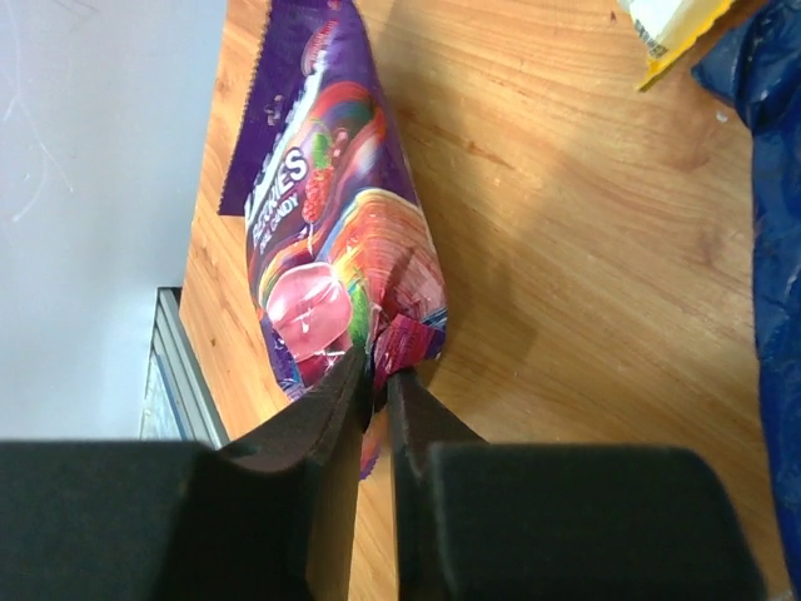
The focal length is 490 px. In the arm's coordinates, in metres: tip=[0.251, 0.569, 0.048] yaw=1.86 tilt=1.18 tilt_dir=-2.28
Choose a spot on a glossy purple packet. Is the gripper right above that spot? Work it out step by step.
Glossy purple packet: pixel (343, 266)
Spot straight below the gripper: (441, 356)
Offset right in the image: about -0.008 m
Offset up in the image: about 0.029 m
Image right, in the arm's axes = (cos(yaw), sin(yaw)) = (cos(1.86), sin(1.86)) = (-0.285, 0.958)
Image up, in the arm's axes = (-sin(yaw), cos(yaw)) = (-0.958, -0.285)
Move = offset right * image right + offset up * image up = -0.008 * (-0.285, 0.958) + 0.029 * (-0.958, -0.285) = (-0.026, -0.016) m
Goal = tip + move = (0.251, 0.569) + (-0.026, -0.016) = (0.225, 0.553) m
Length of the move = sqrt((-0.026)^2 + (-0.016)^2) = 0.031 m
Lined up (within 0.02 m)? 0.031 >= 0.02, so no
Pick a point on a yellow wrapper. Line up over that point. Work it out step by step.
Yellow wrapper: pixel (668, 25)
Spot straight below the gripper: (441, 356)
Offset right in the image: about 0.083 m
Offset up in the image: about 0.069 m
Image right, in the arm's axes = (cos(yaw), sin(yaw)) = (cos(1.86), sin(1.86)) = (-0.285, 0.958)
Image up, in the arm's axes = (-sin(yaw), cos(yaw)) = (-0.958, -0.285)
Move = offset right * image right + offset up * image up = 0.083 * (-0.285, 0.958) + 0.069 * (-0.958, -0.285) = (-0.090, 0.060) m
Goal = tip + move = (0.251, 0.569) + (-0.090, 0.060) = (0.161, 0.629) m
Length of the move = sqrt((-0.090)^2 + 0.060^2) = 0.108 m
Already lined up (within 0.02 m)? 0.108 >= 0.02, so no
